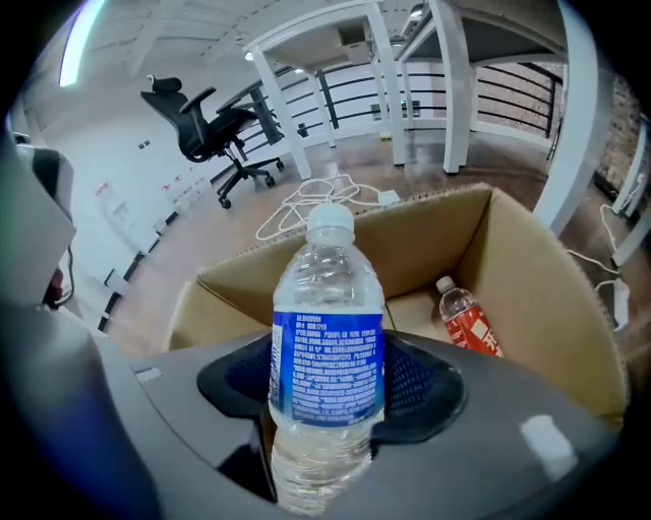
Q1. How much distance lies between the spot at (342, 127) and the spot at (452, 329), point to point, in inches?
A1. Approx. 76 in

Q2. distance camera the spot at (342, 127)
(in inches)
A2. Approx. 54 in

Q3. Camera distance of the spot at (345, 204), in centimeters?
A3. Approx. 52 cm

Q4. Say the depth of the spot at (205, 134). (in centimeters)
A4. Approx. 62 cm

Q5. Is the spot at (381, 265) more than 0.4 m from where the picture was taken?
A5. No

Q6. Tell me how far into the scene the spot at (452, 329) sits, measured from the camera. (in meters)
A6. Approx. 0.18 m

